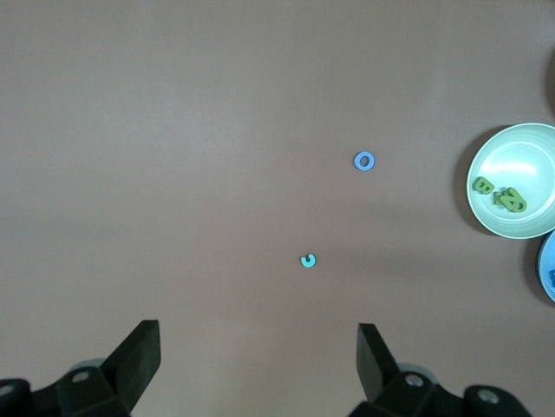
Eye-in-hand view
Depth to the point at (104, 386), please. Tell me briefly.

Somewhere near 4.0 in.

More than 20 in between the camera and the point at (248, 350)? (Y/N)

Y.

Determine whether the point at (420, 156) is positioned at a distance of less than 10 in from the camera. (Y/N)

N.

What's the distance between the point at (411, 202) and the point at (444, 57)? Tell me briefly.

roughly 10.0 in

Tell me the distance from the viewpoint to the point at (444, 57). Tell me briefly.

Its depth is about 22.4 in.

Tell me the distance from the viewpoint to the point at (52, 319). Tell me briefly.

About 25.6 in from the camera.

